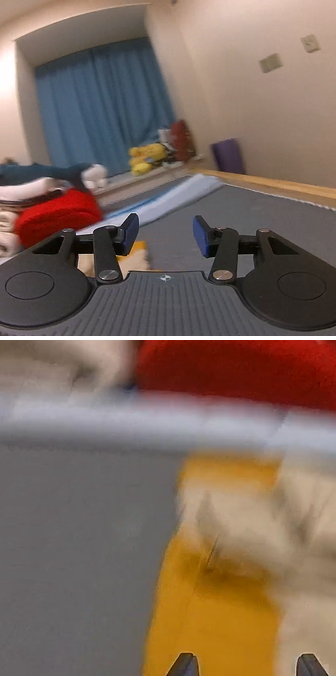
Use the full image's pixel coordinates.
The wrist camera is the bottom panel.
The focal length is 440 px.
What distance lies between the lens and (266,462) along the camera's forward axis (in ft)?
2.753

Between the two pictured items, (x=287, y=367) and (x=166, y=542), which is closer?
(x=166, y=542)

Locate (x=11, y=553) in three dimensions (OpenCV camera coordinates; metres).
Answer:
(-0.207, 0.054, 0.552)

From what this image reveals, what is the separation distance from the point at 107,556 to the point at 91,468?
0.264m

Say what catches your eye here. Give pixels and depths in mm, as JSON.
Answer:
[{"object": "red blanket", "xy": [251, 359], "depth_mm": 1016}, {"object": "folded light-blue sheet", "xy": [204, 429], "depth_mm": 941}]

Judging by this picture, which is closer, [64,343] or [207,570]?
[207,570]

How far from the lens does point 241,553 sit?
490 mm

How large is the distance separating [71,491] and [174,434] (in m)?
0.297

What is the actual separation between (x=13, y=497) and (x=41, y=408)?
37.1cm

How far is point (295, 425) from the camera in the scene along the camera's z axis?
1.015m

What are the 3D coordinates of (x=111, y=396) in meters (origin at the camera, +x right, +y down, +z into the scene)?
(-0.146, -0.276, 1.071)

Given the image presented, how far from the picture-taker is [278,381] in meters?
1.038

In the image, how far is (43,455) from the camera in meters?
0.823

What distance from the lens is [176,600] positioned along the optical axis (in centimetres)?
47.1

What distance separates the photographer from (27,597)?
0.481m

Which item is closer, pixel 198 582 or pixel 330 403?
pixel 198 582

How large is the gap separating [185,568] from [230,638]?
0.388 feet

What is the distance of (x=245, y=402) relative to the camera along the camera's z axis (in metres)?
1.087
